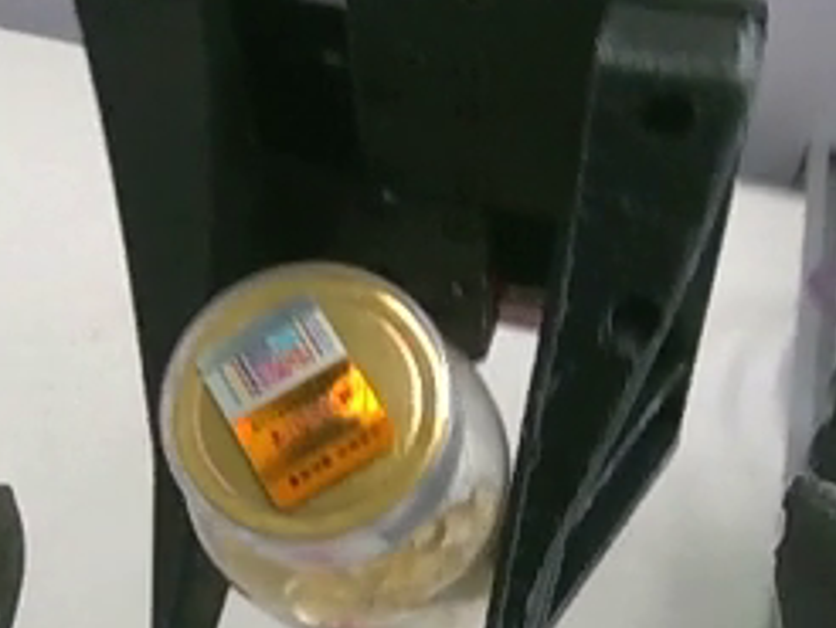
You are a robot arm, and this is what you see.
- Can you estimate how far the round gold lid at pixel (x=375, y=320) is from the pill bottle at pixel (x=331, y=439), in cm? Number only.
= 1.8
- For my lab report, what is the width of the round gold lid at pixel (x=375, y=320), in cm? Number only.
= 3.8
- For this image, determine the depth of the pill bottle at pixel (x=331, y=439). (in cm) Number only.
= 17.2
- Is the pill bottle at pixel (x=331, y=439) more than 10 centimetres wide, edge to edge?
= no
